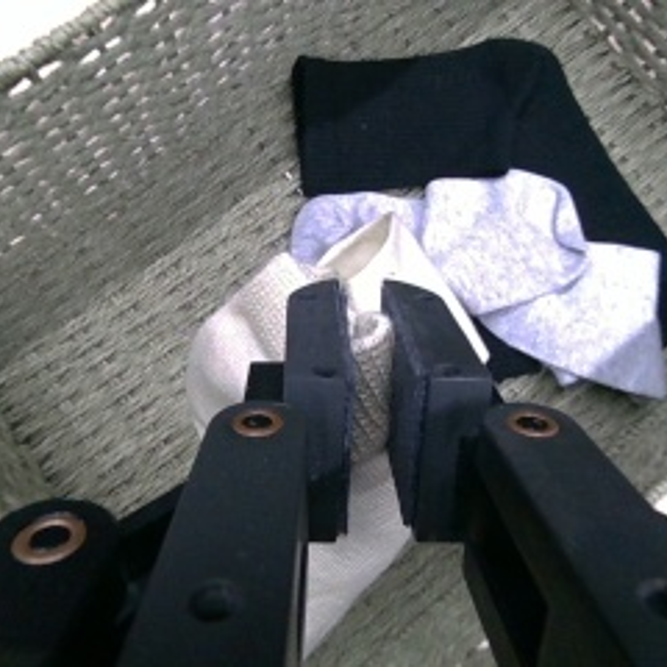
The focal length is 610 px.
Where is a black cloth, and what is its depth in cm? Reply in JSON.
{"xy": [468, 112], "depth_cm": 31.4}
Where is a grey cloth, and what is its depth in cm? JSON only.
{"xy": [560, 290], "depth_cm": 28.3}
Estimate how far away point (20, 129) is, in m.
0.222
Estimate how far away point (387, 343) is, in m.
0.100
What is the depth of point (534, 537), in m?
0.062
